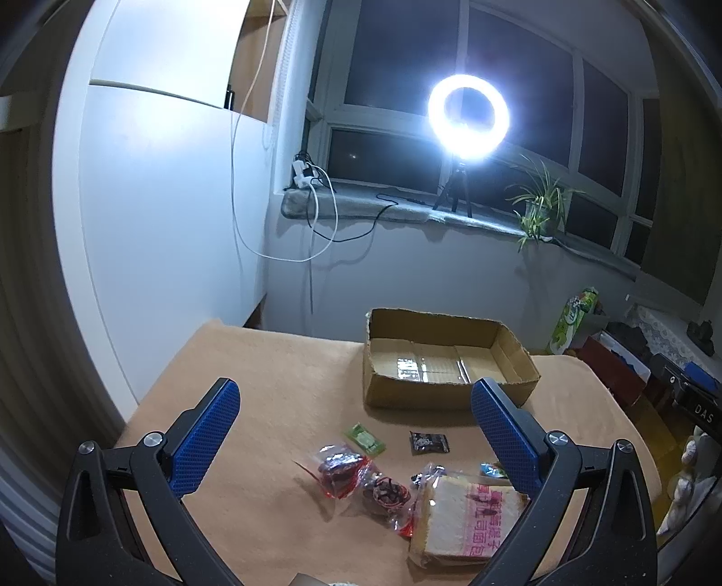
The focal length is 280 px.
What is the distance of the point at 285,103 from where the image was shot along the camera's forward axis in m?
0.645

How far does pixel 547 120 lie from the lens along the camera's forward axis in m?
1.153

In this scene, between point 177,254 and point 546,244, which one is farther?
point 546,244

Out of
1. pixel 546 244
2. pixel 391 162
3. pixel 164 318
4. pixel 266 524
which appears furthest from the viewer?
pixel 391 162

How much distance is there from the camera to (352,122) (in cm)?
125.9

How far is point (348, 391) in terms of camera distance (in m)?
0.371

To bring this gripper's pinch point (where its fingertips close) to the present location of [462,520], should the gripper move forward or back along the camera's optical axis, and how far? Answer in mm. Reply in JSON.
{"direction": "forward", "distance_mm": 38}

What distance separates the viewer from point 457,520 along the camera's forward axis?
0.555 ft

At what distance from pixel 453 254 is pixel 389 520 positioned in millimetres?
745

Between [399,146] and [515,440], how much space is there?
1.574m

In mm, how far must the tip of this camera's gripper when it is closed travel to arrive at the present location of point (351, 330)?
802

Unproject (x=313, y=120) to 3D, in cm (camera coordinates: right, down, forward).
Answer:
(-21.4, -91.7, 119.1)

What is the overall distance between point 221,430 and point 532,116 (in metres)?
1.951

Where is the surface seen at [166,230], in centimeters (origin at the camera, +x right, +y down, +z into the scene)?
(-26.6, -9.7, 31.5)

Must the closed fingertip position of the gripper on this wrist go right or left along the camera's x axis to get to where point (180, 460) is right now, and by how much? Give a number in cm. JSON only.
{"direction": "left", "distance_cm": 5.0}

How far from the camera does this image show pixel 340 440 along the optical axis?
29.4 cm

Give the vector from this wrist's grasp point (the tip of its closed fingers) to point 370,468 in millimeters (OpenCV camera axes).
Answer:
(14, 130, 106)

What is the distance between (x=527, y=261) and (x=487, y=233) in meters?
0.189

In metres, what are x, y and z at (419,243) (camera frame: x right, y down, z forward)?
(0.188, -0.168, 0.797)

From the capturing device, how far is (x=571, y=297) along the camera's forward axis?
849mm

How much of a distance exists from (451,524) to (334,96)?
163.8cm

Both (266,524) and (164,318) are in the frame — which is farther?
(164,318)

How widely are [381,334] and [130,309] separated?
392mm

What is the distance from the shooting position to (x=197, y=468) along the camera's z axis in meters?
0.065

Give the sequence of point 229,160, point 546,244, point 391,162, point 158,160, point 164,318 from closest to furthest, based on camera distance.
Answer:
point 158,160
point 164,318
point 229,160
point 546,244
point 391,162

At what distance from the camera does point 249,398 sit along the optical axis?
1.079 ft

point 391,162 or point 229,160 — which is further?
point 391,162
